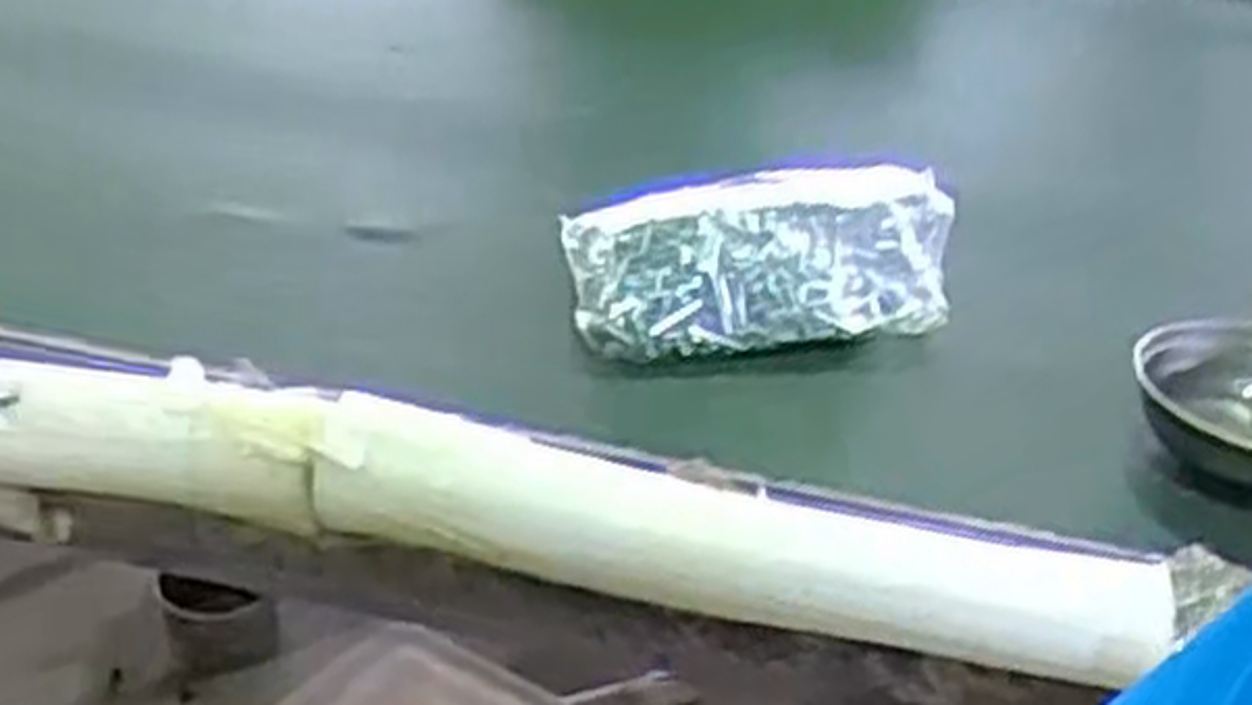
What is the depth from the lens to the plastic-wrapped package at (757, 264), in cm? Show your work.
Edge pixels: (566, 267), (954, 223)
Physical size across the view ~ 27.4 cm
Size in the image = sqrt((954 - 566)**2 + (267 - 223)**2) = 390 px
Focal length ~ 1630 px
Distance from the camera = focal length * physical size / size in the image = 1630 * 27.4 / 390 = 114.5 cm
